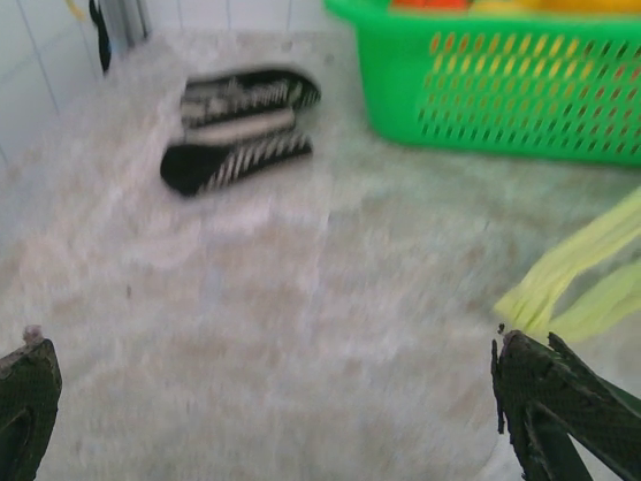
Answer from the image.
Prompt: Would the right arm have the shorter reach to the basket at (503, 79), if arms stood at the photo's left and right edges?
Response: Yes

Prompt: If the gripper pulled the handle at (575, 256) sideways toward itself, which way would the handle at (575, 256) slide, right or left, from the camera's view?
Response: Left

